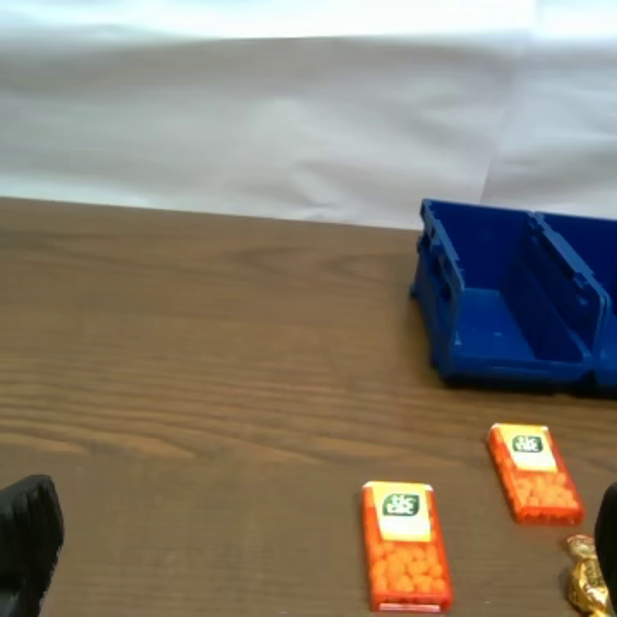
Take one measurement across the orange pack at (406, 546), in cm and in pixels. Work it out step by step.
Actual size ≈ 3.8 cm
Edges: (367, 550), (442, 543)
Size in the image = sqrt((442 - 367)^2 + (550 - 543)^2) = 75 px
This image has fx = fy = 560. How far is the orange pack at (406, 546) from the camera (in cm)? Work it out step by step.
Depth = focal length * actual size / size in the image = 560 * 3.8 / 75 = 28.4 cm
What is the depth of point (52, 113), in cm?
55.8
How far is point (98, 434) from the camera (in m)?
0.33
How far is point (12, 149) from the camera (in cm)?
57.7
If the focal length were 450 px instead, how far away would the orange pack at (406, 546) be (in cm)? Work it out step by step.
Depth = focal length * actual size / size in the image = 450 * 3.8 / 75 = 22.8 cm
